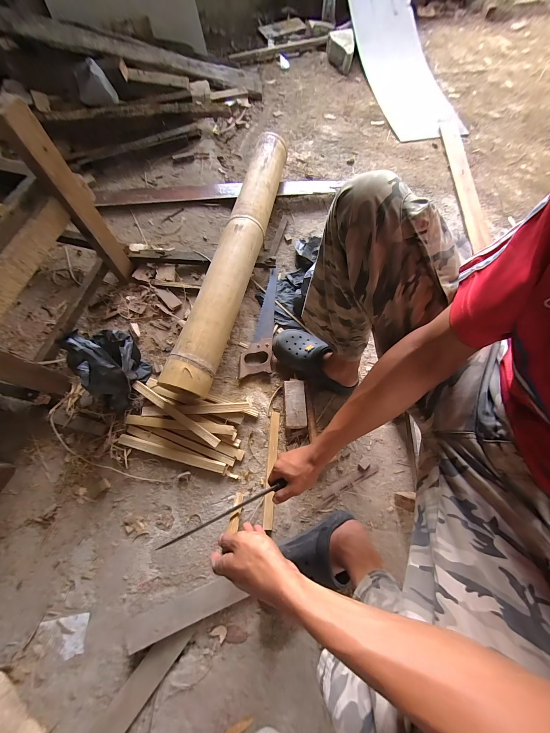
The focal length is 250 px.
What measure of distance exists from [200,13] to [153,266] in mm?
1297

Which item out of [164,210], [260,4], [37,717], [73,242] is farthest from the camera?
[260,4]

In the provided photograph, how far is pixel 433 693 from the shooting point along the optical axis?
0.195 metres

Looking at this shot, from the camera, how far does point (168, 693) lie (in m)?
0.495

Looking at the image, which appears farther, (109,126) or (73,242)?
(109,126)

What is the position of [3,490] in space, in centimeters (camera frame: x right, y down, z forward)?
(-65.4, 29.9, 60.4)

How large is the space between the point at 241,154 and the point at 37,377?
1.112 meters

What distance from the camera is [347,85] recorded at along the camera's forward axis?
132.1 cm

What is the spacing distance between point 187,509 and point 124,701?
0.342 meters

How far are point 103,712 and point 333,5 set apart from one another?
121.95 inches

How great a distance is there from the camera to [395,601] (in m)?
0.374

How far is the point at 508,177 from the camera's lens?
1142 millimetres

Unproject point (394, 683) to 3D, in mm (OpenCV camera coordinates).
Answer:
(99, 263, 208)

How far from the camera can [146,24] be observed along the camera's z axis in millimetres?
1003

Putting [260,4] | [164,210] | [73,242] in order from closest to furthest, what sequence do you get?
[73,242] < [164,210] < [260,4]

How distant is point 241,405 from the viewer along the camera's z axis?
64.9 cm

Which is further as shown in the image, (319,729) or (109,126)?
(109,126)

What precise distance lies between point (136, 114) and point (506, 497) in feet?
4.935

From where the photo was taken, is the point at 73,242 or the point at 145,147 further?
the point at 145,147

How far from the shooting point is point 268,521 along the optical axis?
574 mm

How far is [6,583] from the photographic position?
0.548 metres

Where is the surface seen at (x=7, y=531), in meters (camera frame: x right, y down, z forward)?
(-0.617, 0.380, 0.577)

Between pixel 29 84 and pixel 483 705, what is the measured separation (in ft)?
6.497
